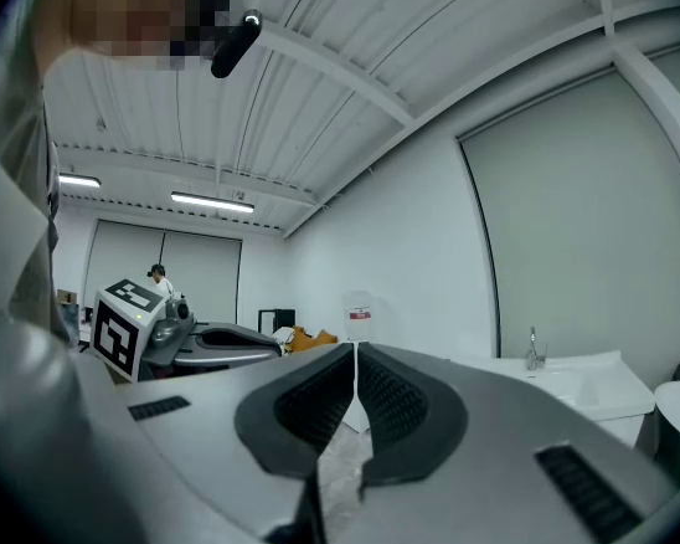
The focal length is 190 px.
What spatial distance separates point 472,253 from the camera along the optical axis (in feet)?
3.469

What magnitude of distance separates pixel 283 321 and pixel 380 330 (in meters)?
2.392

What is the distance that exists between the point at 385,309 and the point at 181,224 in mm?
4342

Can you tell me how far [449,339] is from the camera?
1.160 meters

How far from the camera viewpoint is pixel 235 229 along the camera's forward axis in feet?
12.530

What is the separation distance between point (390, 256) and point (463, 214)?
0.743m

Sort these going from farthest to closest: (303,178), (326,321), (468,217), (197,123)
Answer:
(326,321) > (303,178) > (197,123) > (468,217)

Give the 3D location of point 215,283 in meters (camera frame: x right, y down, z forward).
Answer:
(-2.647, 0.287, 3.638)

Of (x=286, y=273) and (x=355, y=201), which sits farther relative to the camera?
(x=286, y=273)

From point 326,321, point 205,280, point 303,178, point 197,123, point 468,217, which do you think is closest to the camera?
point 468,217

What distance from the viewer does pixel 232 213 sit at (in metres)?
3.303

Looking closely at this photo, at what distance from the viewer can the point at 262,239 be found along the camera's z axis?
13.371 feet

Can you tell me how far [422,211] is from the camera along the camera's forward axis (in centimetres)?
139.2

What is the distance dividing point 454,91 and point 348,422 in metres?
2.944

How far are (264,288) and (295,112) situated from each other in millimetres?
3412

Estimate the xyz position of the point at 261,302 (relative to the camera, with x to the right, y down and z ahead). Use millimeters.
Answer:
(-1689, 666, 3901)

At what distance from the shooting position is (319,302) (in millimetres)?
2816

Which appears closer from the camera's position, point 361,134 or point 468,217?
point 468,217

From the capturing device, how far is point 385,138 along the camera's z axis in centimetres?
149.7

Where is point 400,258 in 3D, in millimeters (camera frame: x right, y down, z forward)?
(526, -110, 1582)

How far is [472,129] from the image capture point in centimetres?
106.4

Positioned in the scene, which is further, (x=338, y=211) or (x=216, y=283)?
(x=216, y=283)

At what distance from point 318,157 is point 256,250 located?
2739 millimetres
